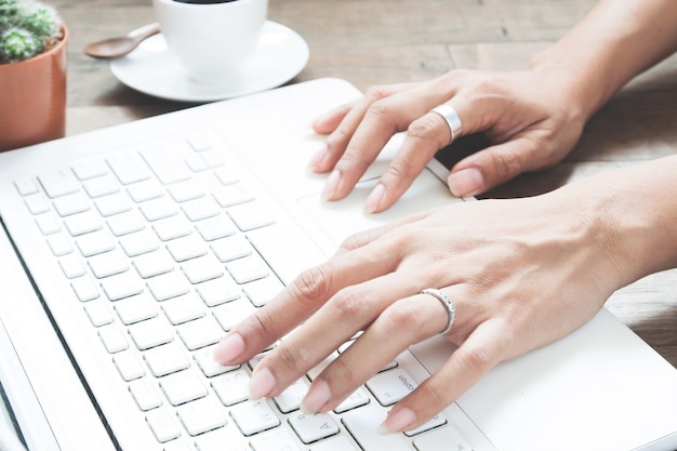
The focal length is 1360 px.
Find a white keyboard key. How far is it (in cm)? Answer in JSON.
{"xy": [392, 386], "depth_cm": 56.3}
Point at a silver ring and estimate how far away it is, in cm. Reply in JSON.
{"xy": [447, 306], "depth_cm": 57.5}
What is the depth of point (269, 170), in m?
0.70
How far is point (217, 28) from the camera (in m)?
0.79
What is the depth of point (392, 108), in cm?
72.2
